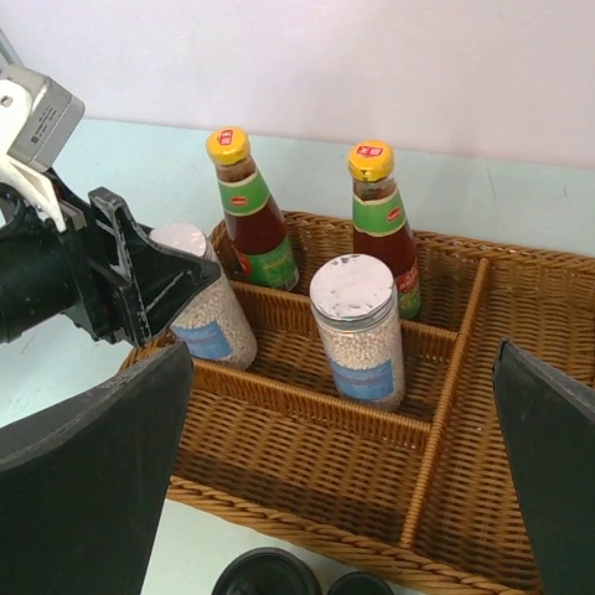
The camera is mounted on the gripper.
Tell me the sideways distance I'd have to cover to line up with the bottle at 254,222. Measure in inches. Left: 2.9 inches
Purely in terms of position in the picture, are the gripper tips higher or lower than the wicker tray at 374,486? Higher
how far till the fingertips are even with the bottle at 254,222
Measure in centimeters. 25.6 centimeters
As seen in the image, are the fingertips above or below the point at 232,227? Below
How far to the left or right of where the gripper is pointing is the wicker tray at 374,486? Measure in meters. Right: 0.025 meters
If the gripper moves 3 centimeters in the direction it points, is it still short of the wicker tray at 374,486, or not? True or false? True
